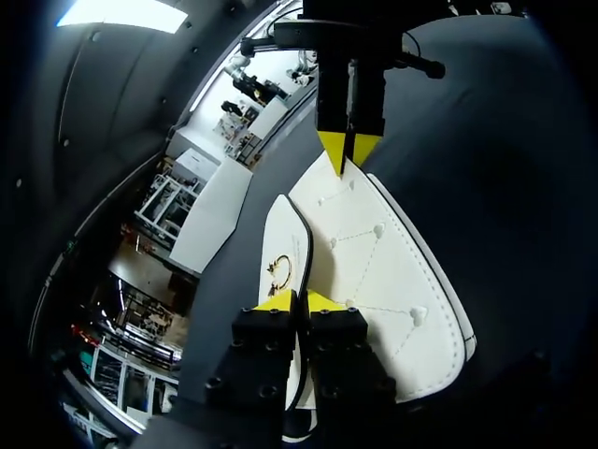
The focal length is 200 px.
<question>Estimate the extra distance from the camera to the spot at pixel (x=252, y=152) compared with the bag @ (x=382, y=272). In mm, please. Number only. Answer None if you can't see it.</question>
<answer>5342</answer>
<question>Depth-wise, how much farther is the spot at pixel (x=203, y=193) than the spot at pixel (x=225, y=329)? In mm, please. Number only.</question>
<answer>260</answer>
<question>Point to a gold clasp. Answer None if you can't see it.</question>
<answer>(x=279, y=272)</answer>
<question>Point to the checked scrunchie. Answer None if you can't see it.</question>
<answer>None</answer>
<question>does the spot at pixel (x=272, y=262) exceed 87 millimeters in distance from the camera</question>
<answer>Yes</answer>
